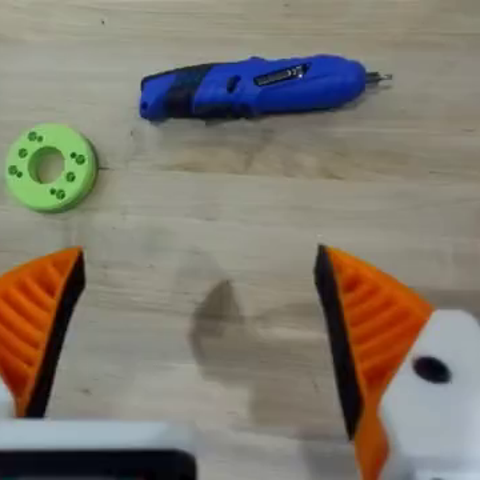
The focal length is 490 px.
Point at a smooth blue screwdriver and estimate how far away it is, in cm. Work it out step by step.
Position in the image: (254, 88)
Opposite edges: (140, 95), (386, 78)
Size in pixels = √((386 − 140)² + (95 − 78)²) = 247 px
Real size ≈ 23.1 cm
Distance from the camera = focal length × real size ÷ size in pixels = 490 × 23.1 ÷ 247 = 45.8 cm
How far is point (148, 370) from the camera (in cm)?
44.1
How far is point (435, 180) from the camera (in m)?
0.434
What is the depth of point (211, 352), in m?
0.436
